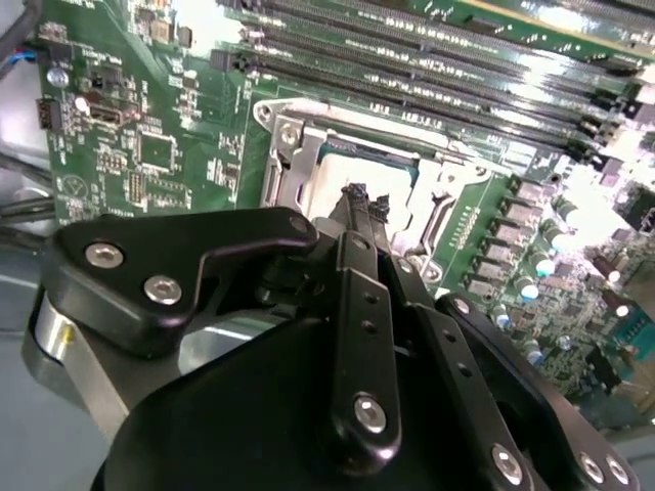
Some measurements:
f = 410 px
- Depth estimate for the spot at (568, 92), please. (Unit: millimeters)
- 151 mm.
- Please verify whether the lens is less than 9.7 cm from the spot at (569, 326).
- No.
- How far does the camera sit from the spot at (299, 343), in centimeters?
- 8.0 cm.
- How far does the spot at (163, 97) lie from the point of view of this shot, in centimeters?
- 16.9 cm.
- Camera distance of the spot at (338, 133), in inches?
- 6.5 in.
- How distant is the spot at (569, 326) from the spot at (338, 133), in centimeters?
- 15.6 cm.
